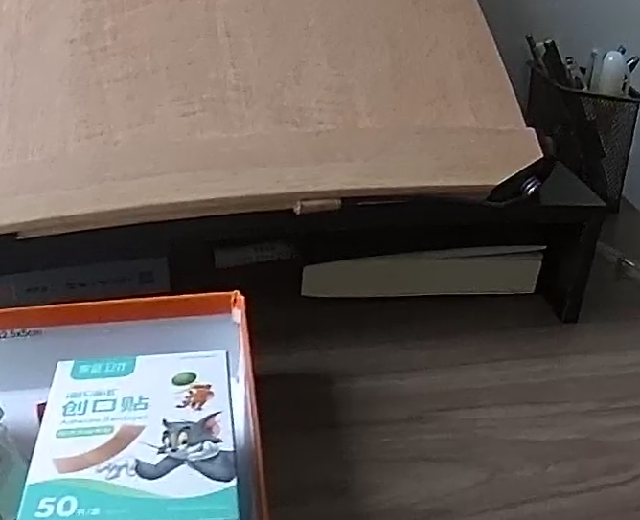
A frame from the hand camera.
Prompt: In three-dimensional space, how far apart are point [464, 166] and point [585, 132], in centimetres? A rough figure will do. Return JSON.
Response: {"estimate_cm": 22}

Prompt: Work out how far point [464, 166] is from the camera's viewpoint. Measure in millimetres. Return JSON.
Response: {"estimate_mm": 337}

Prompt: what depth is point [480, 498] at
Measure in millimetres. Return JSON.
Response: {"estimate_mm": 287}

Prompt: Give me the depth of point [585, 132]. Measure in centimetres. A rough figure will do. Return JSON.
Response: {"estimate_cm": 50}

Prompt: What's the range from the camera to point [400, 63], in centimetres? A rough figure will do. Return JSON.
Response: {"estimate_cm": 38}

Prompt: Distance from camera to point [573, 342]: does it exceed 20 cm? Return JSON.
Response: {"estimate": true}

